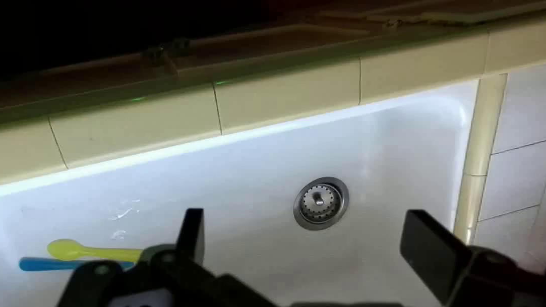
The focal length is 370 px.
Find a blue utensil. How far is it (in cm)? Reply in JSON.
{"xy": [30, 263], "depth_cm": 58.1}
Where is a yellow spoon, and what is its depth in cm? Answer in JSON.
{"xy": [66, 250], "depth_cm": 59.0}
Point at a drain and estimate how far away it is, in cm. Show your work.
Position in the image: (321, 198)
Opposite edges: (299, 224), (342, 182)
Apparent size = sqrt((342 - 299)**2 + (224 - 182)**2) = 60 px
Physical size ~ 10.9 cm
Depth = focal length * physical size / apparent size = 370 * 10.9 / 60 = 67.2 cm
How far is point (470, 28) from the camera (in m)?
0.40
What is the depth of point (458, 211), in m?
0.56
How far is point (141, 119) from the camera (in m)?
0.35
